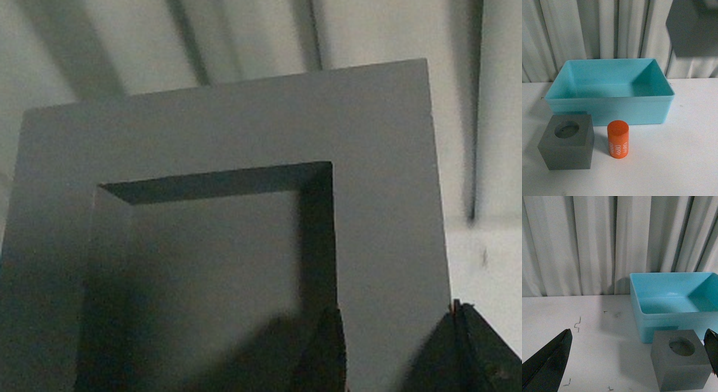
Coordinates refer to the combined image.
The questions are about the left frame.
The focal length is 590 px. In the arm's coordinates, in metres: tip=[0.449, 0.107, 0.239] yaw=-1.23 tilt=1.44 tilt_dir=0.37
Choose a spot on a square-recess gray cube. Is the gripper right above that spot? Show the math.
Square-recess gray cube: at (209, 300)
Spot straight below the gripper: (372, 321)
Error right in the picture ≈ -0.031 m
Error up in the picture ≈ 0.011 m
Picture right, in the arm's axes = (cos(yaw), sin(yaw)) = (cos(-1.23), sin(-1.23)) = (0.334, -0.942)
Picture up, in the arm's axes = (-sin(yaw), cos(yaw)) = (0.942, 0.334)
Move = error right * picture right + error up * picture up = -0.031 * (0.334, -0.942) + 0.011 * (0.942, 0.334) = (0.000, 0.033) m
Target = tip + move = (0.449, 0.107) + (0.000, 0.033) = (0.449, 0.140) m
Length of the move = sqrt(0.000^2 + 0.033^2) = 0.033 m
Lined up (within 0.02 m)? 0.033 >= 0.02, so no
